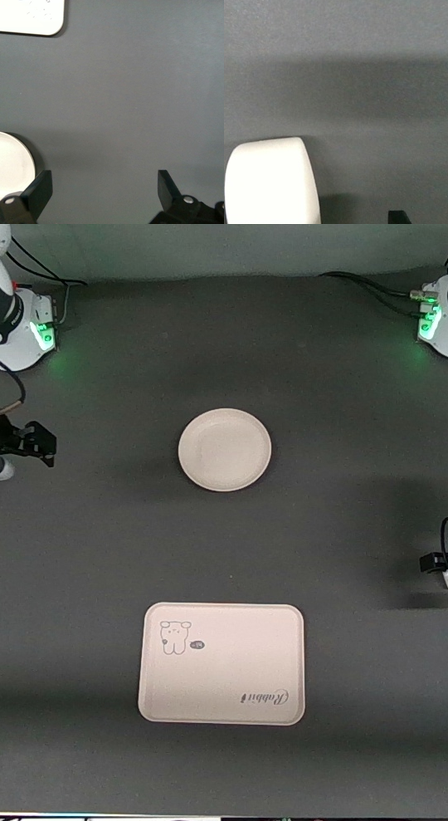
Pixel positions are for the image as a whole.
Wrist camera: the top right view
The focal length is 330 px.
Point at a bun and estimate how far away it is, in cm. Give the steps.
Pixel: (273, 216)
Edge pixels: (225, 212), (318, 200)
Apparent size = √((318 - 225)² + (212 - 200)²) = 94 px
Physical size ≈ 4.0 cm
Distance from the camera = focal length × physical size / apparent size = 330 × 4.0 / 94 = 14.0 cm
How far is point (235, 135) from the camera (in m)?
0.159
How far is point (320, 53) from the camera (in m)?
0.149
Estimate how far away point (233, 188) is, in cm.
13.8
